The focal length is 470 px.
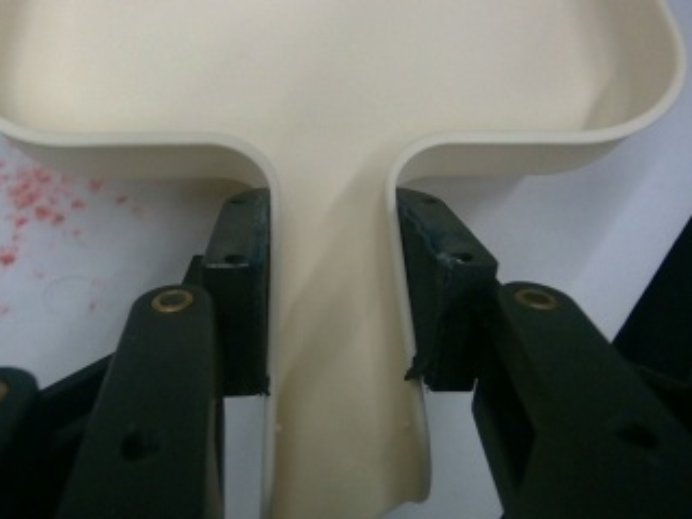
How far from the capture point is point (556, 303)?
0.074 metres

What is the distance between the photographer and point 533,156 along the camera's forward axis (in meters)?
0.106

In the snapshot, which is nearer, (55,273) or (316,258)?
(316,258)

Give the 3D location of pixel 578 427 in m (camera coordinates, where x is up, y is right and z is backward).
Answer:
(-0.019, 0.026, -0.054)

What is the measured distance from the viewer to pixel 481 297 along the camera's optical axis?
7.7 centimetres

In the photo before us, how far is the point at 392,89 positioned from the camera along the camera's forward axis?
0.119 metres

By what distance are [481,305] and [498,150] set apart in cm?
4.1

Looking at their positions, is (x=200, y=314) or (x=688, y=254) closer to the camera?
(x=200, y=314)

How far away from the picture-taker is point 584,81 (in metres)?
0.129

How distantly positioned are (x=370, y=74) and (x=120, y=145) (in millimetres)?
64

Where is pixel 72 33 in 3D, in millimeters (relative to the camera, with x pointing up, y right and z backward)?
(59, -71, -115)

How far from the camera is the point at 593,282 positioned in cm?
15.1

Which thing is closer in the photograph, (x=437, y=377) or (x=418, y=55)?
(x=437, y=377)

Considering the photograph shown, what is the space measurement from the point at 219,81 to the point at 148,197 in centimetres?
4.4

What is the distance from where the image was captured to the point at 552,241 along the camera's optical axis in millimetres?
151

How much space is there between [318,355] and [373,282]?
0.066 feet

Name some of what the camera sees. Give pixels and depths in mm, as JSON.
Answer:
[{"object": "pan", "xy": [334, 72], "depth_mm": 119}]

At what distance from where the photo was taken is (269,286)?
87 millimetres
